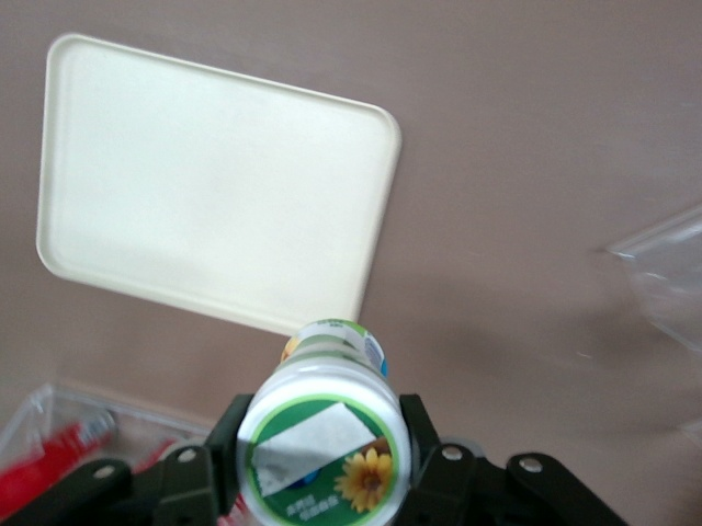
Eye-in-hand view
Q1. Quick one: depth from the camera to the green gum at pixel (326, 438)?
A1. About 4.9 inches.

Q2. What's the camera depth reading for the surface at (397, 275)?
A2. Looks like 18.8 inches.

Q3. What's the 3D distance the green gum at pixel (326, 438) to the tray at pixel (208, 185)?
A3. About 15.9 inches, straight-line.

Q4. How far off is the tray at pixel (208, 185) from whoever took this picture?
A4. 18.5 inches or so.

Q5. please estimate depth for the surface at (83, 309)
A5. I'd estimate 20.3 inches.

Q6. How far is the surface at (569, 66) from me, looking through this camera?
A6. I'd say 16.4 inches.

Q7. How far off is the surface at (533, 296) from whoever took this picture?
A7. Approximately 18.5 inches.

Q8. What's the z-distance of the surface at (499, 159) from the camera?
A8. That's 17.4 inches.

